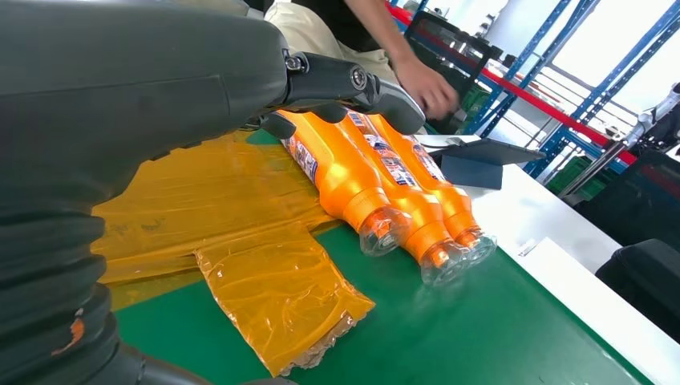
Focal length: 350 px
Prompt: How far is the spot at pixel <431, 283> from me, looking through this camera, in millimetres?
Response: 419 mm

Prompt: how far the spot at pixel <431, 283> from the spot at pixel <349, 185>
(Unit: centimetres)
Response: 15.7 cm

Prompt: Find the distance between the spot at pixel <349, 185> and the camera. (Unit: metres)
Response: 0.394 m

